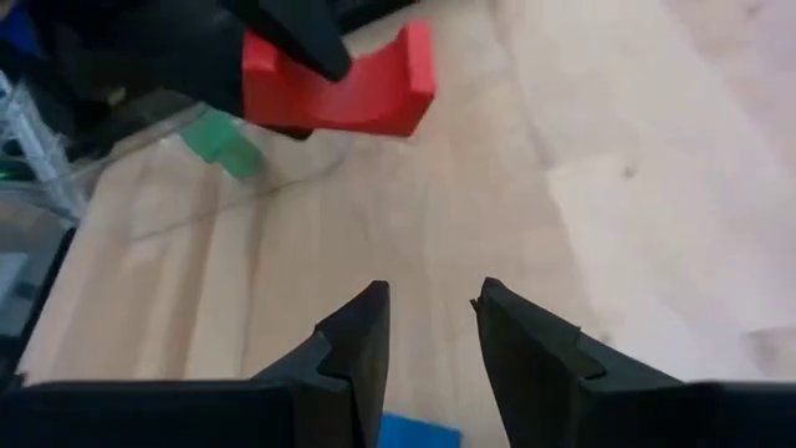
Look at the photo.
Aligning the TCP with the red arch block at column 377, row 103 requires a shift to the left.
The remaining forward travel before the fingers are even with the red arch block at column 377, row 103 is 4.5 centimeters.
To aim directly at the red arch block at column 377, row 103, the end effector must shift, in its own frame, up.
